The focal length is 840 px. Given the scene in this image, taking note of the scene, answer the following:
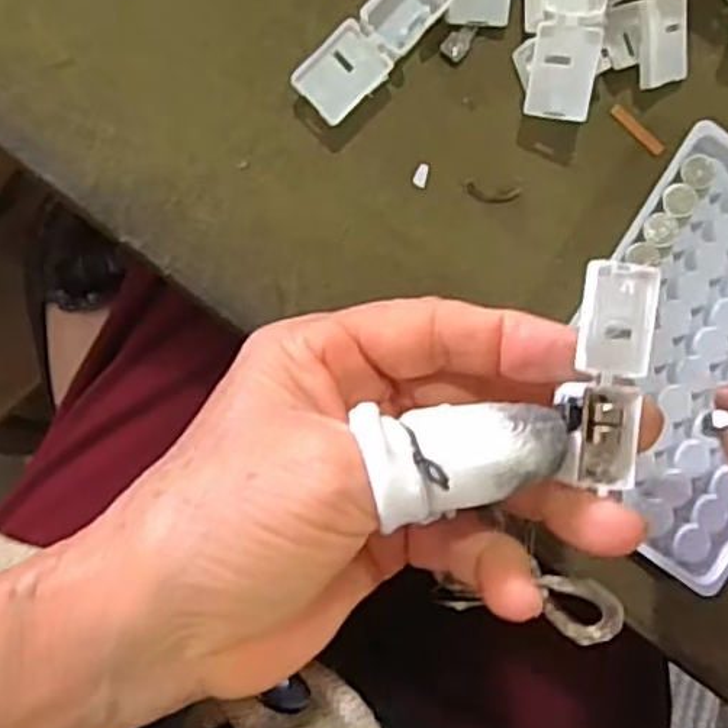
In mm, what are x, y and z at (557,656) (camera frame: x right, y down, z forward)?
(89, 136, 391)

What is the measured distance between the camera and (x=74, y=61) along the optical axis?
0.819 feet

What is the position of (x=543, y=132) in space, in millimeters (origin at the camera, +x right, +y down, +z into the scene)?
(58, -75, 274)

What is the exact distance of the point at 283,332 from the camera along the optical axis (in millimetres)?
214

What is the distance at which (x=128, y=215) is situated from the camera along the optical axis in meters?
0.252

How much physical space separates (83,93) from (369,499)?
0.156 metres

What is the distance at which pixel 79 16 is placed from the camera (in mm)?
249

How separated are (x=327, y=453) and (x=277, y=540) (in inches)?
0.85

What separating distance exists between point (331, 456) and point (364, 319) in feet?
0.147

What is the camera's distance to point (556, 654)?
0.391m

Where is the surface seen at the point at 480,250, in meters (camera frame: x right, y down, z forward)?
(0.037, -0.037, 0.271)

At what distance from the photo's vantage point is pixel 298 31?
259 mm

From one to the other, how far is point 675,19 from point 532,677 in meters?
0.280

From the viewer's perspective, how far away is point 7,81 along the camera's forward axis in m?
0.246

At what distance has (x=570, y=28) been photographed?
0.834 feet

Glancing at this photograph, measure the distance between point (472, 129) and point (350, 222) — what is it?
0.050 metres

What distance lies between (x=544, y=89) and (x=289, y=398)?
0.431 ft

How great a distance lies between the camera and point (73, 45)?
0.819ft
